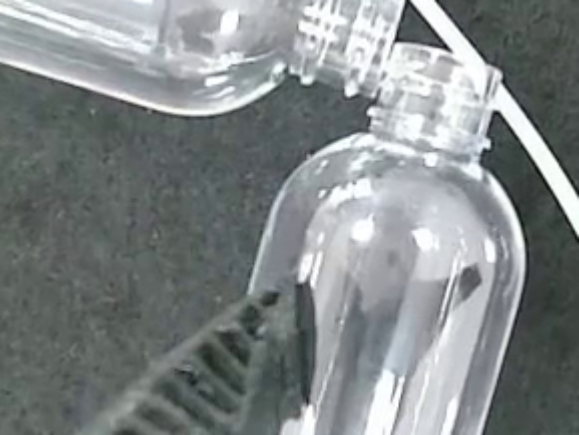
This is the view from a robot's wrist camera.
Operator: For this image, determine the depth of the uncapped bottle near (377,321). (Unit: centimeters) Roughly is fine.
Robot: ~13 cm
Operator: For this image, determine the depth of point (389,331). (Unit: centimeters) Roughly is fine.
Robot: ~13 cm
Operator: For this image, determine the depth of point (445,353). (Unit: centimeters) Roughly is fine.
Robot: ~13 cm
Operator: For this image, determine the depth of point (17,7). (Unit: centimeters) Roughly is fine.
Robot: ~14 cm
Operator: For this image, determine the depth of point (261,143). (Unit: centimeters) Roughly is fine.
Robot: ~17 cm
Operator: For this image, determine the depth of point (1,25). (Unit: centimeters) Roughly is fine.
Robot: ~14 cm
